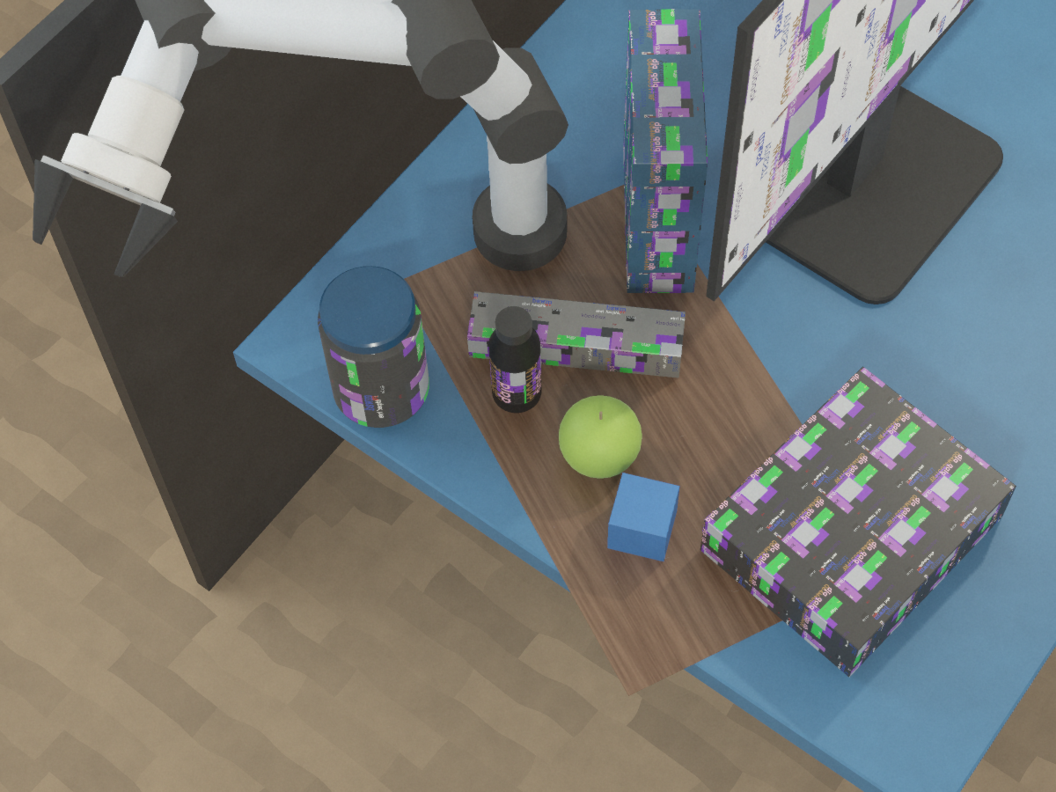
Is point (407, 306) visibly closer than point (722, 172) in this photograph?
No

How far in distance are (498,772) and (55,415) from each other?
77.2cm

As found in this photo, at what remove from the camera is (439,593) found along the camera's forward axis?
7.968ft

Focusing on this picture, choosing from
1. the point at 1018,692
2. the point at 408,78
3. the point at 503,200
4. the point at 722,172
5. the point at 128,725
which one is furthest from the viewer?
the point at 128,725

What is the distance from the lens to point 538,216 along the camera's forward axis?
1703mm

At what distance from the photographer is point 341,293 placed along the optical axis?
1569mm

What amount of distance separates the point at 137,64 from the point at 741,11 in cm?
64.1

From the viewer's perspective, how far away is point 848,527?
5.066ft

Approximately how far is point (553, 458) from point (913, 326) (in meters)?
0.34

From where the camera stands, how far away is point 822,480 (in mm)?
1565

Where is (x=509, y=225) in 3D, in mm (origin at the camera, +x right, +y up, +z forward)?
(-17, 151, 1706)

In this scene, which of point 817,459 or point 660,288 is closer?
point 817,459

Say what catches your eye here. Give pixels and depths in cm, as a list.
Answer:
- cube (642, 517): 156.5 cm
- box (588, 333): 166.2 cm

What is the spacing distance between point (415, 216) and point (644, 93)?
0.28 m

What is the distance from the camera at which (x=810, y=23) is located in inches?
53.18

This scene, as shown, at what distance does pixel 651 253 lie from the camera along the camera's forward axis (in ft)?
5.47

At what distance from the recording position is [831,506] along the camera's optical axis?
5.097 ft

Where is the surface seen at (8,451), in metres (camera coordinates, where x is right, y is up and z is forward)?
(-0.685, -0.074, 2.538)
